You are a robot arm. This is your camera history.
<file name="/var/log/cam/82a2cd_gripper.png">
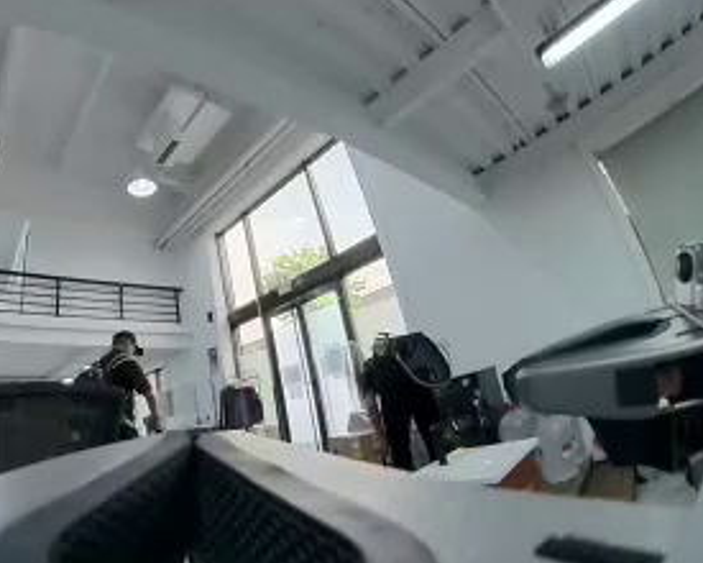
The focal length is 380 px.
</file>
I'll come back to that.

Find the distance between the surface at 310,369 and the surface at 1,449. approximately 16.1 ft
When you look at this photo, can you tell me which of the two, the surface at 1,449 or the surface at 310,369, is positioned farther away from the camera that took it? the surface at 310,369
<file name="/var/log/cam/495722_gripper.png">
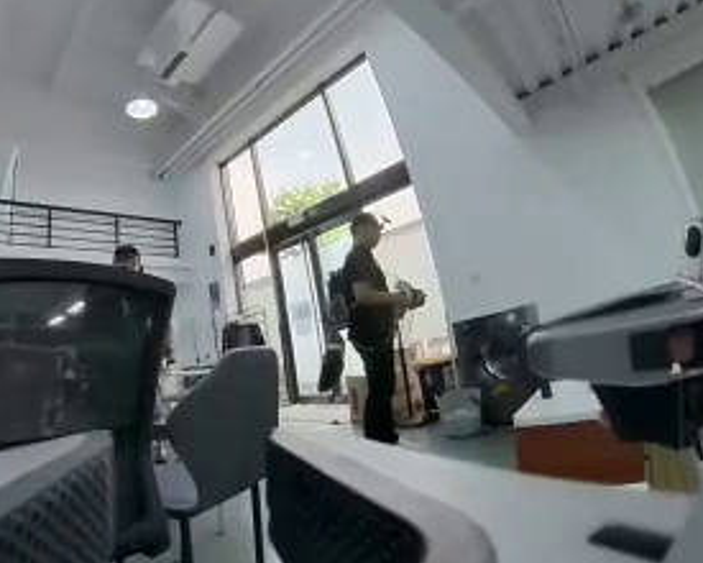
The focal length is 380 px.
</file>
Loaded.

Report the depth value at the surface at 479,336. approximately 11.3 ft
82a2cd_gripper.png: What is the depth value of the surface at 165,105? approximately 15.6 ft
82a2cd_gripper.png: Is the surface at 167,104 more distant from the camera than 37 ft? no
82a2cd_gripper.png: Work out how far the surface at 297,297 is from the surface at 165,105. approximately 11.5 ft
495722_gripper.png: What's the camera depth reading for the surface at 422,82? approximately 14.3 ft
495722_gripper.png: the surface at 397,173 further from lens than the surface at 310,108 no
